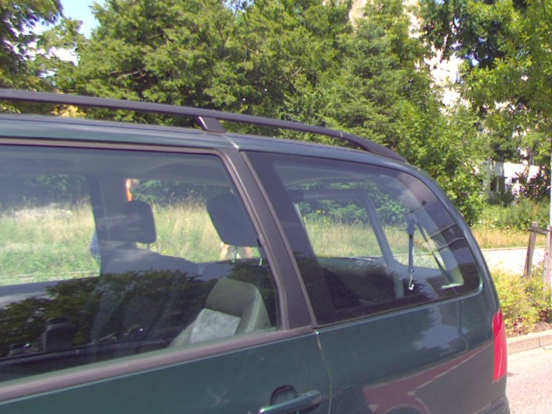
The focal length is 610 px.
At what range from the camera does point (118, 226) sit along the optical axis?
1.55 metres

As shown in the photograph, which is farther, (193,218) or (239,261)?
(239,261)

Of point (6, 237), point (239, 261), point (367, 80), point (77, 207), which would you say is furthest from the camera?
point (367, 80)

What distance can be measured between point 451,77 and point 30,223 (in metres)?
7.98

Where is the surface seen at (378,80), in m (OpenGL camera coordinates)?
(3.45, 4.06, -19.92)

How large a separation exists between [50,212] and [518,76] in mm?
7836

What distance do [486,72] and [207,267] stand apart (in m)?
6.01

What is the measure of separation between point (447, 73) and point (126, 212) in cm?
785

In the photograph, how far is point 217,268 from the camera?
323 cm

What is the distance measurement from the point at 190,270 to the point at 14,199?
72.1 inches

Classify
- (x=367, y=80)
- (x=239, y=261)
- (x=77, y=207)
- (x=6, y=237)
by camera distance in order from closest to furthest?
(x=6, y=237) < (x=77, y=207) < (x=239, y=261) < (x=367, y=80)

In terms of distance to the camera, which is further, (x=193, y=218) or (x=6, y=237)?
(x=193, y=218)

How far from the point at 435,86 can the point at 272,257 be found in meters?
16.2

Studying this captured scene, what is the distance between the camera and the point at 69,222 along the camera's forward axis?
164cm

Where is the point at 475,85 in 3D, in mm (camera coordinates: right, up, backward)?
(2733, 1601, -7988)

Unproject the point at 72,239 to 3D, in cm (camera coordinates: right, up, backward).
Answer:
(-50, -8, -160)

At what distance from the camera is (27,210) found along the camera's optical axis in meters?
1.51

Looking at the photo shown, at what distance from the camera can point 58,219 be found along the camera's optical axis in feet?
5.40

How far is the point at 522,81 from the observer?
786 centimetres

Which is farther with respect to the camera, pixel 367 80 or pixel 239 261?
pixel 367 80

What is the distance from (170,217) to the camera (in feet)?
5.45

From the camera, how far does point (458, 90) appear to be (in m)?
8.42

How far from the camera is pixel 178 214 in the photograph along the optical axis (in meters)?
1.70
